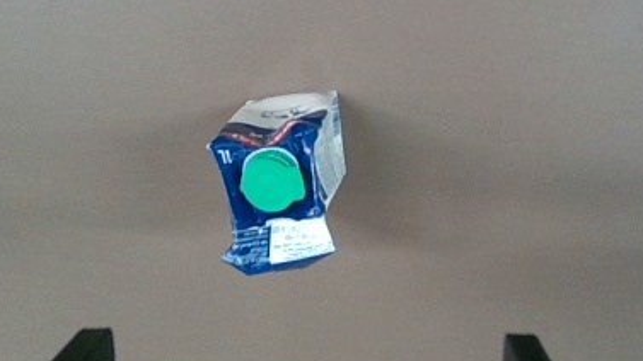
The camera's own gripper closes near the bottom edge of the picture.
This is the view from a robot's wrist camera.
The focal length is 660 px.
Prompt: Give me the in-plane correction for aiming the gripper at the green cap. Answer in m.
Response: left 0.032 m and up 0.000 m

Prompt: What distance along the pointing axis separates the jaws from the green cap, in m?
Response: 0.185 m

